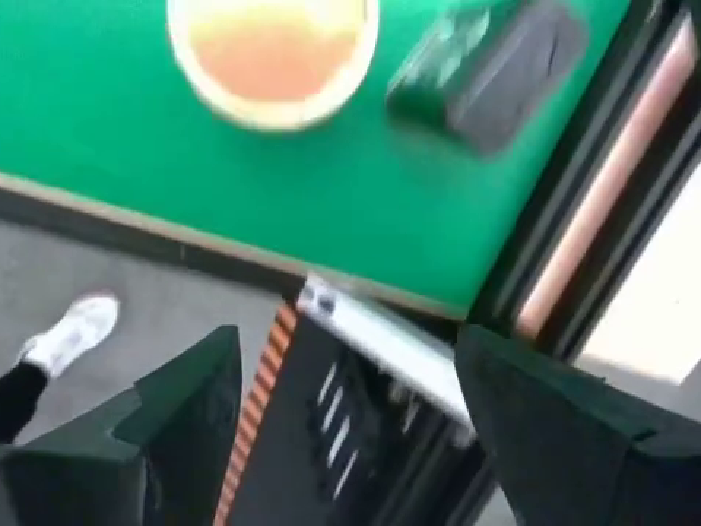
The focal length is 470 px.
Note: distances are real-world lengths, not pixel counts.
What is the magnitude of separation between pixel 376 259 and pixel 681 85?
0.194m

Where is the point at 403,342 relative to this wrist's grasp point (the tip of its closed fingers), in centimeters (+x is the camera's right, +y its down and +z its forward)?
(3.0, 2.7, 17.2)

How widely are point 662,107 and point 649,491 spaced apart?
286 millimetres

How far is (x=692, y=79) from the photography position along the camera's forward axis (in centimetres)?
27.8

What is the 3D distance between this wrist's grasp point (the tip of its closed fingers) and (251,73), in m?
0.084

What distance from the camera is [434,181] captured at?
283 mm

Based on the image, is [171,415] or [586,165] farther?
[586,165]

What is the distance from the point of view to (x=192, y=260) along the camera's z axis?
10.77 inches

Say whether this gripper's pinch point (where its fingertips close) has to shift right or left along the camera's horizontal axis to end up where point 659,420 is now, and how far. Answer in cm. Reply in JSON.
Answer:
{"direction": "right", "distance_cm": 4.2}

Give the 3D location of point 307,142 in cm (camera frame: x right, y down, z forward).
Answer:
(-2.4, -6.6, 25.9)

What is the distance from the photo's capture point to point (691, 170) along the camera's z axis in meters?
0.296

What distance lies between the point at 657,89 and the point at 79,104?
31.1 centimetres

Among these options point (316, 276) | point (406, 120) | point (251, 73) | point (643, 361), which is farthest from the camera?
point (643, 361)

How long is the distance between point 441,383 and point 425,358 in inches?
0.65

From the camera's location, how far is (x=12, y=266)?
99.3cm

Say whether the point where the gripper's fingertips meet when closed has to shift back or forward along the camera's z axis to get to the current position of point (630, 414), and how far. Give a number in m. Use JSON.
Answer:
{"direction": "back", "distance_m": 0.040}

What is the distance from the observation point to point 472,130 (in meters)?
0.190

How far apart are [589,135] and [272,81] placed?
0.213m

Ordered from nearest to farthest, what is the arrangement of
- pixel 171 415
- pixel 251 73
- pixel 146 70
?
pixel 171 415
pixel 251 73
pixel 146 70

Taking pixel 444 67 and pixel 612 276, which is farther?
pixel 612 276

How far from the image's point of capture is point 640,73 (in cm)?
26.7

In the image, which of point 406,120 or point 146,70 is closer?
point 146,70

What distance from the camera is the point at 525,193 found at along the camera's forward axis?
29.8 cm

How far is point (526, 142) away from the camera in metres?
0.284

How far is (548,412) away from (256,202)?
21.5cm

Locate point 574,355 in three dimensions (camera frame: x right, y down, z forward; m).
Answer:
(0.154, 0.064, 0.341)

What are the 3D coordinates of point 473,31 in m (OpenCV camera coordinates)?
(0.049, -0.094, 0.197)
